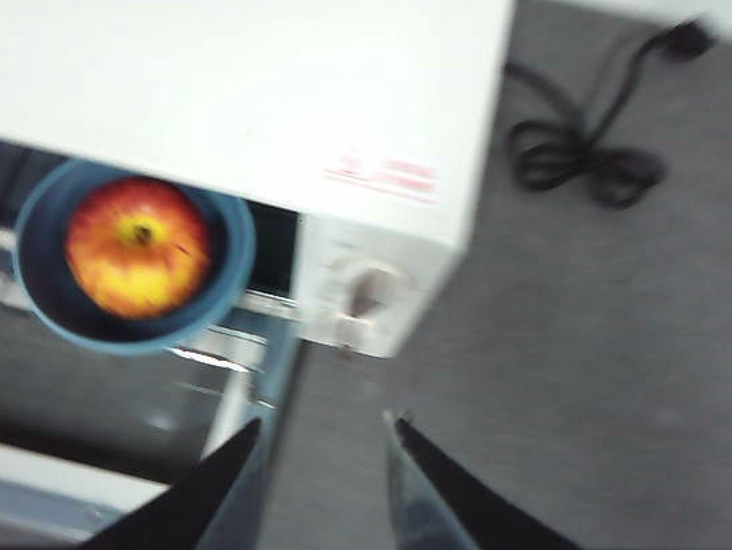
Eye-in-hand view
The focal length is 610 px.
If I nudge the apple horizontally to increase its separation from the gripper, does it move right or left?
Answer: left
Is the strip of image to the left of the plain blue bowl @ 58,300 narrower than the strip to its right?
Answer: yes
